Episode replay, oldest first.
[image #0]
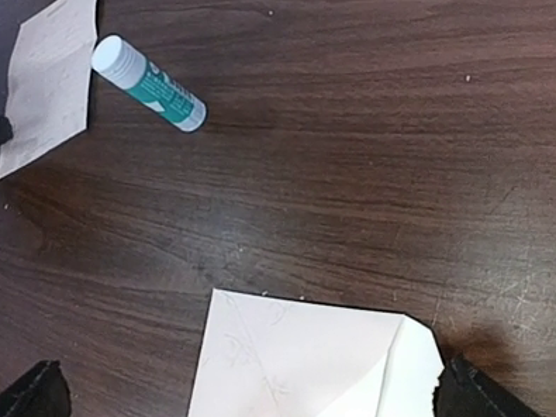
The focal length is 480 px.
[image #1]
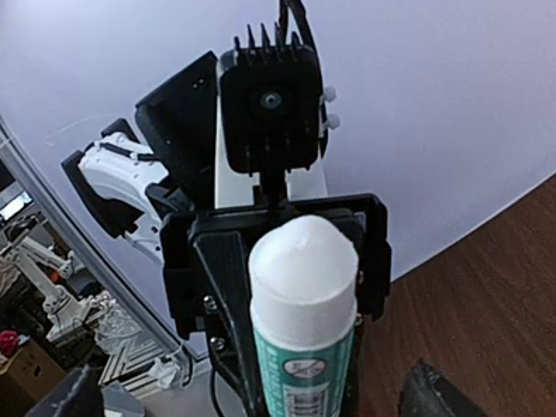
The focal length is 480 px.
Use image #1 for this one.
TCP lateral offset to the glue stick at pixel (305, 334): Right: 1.0cm
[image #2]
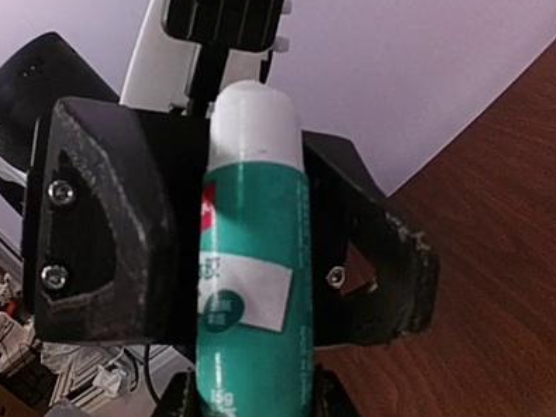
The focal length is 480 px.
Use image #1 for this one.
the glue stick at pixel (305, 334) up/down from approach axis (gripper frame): Up: 1.8cm
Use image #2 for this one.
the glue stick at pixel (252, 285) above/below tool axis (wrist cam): Up: 3.0cm
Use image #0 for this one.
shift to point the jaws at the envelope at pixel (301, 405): Right: 2.7cm, then down: 12.2cm
